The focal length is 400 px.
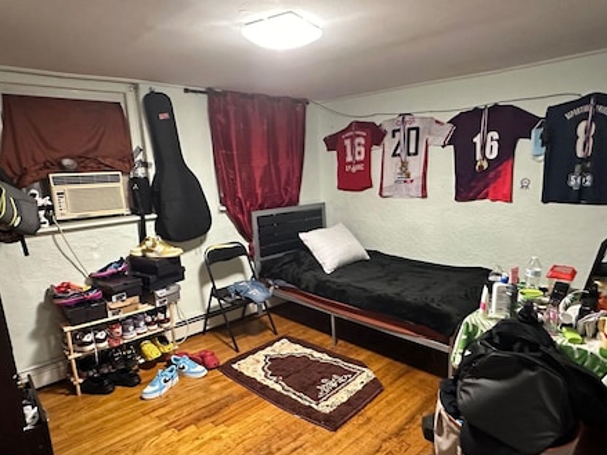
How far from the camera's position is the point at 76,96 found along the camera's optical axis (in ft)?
9.31

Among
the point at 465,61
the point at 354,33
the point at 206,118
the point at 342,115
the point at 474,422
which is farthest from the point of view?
the point at 342,115

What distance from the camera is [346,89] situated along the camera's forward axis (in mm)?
3673

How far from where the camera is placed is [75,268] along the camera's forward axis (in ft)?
9.37

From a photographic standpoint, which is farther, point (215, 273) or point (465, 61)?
point (215, 273)

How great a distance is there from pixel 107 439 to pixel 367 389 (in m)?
1.59

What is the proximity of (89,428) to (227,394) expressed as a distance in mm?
833

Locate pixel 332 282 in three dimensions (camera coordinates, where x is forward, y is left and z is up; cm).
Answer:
(321, -23, -46)

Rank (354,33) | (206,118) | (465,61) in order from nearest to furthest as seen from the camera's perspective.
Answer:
(354,33) → (465,61) → (206,118)

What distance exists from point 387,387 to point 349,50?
7.00 feet

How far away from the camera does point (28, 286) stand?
2642 mm

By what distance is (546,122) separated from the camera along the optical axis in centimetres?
292

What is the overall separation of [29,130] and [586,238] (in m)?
3.83

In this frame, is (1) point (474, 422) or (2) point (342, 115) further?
(2) point (342, 115)

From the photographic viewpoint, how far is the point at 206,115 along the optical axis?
3.50m

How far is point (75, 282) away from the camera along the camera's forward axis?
9.40 feet

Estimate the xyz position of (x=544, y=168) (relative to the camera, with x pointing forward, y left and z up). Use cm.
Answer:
(298, -173, 42)

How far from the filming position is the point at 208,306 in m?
3.58

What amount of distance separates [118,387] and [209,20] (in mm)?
2373

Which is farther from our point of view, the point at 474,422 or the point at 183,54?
the point at 183,54

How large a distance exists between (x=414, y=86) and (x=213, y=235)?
7.26ft

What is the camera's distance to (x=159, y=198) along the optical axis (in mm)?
3150

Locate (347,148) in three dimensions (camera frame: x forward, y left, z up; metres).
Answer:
(4.16, -0.44, 0.79)
